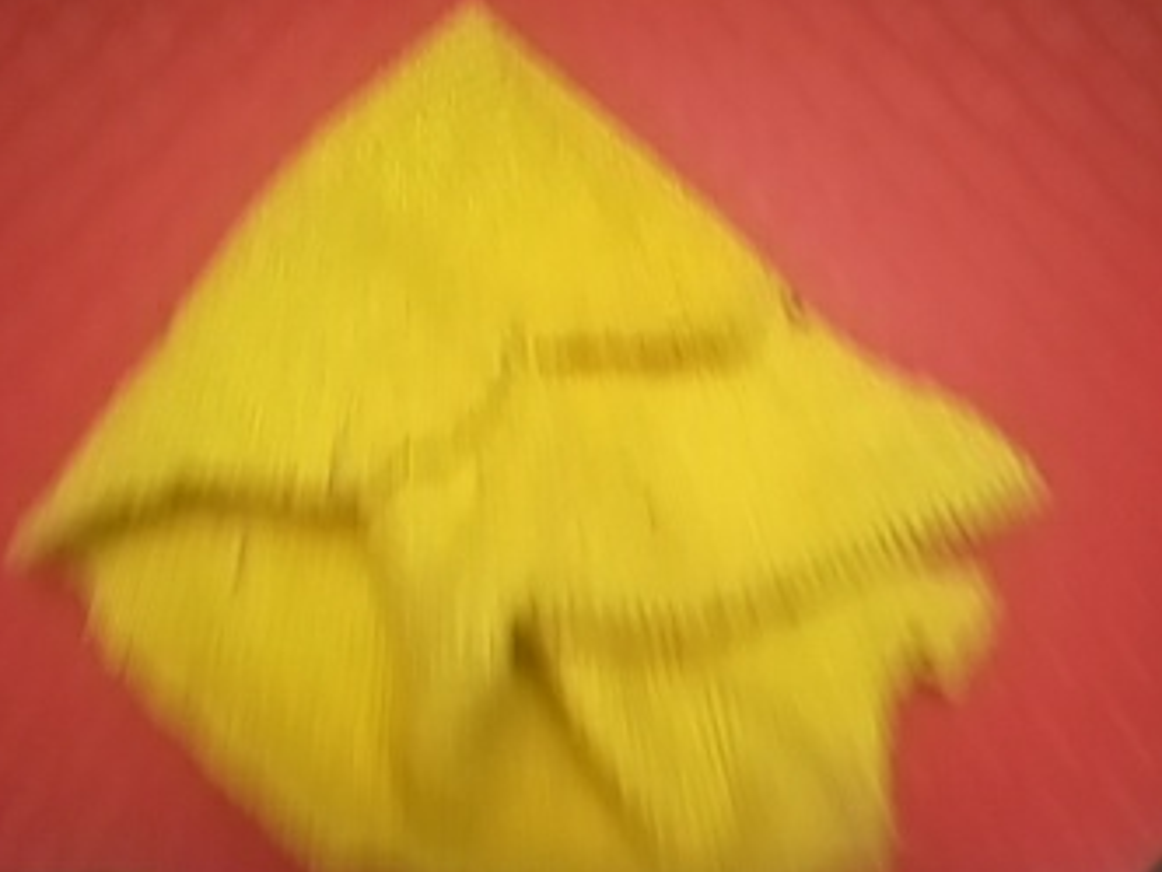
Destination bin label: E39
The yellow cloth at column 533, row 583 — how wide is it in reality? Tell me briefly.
About 13.7 centimeters.
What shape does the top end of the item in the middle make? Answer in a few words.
A pointed corner
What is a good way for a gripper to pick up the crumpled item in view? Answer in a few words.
Pinch a raised fold and lift
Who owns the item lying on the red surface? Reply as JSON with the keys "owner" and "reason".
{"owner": null, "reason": "The photo can't show who owns it."}
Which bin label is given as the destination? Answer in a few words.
E39
